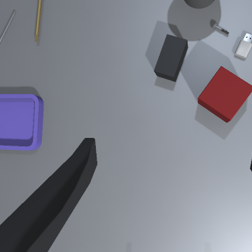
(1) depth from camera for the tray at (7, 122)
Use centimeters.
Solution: Roughly 47.2 cm.
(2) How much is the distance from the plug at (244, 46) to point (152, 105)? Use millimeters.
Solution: 157 mm or so.
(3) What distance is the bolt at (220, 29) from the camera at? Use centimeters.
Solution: It's about 38.2 cm away.
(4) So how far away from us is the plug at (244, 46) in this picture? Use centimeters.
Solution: 37.0 cm or so.
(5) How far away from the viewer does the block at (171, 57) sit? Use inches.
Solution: Around 14.7 in.
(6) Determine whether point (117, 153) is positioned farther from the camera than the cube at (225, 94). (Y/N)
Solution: Y
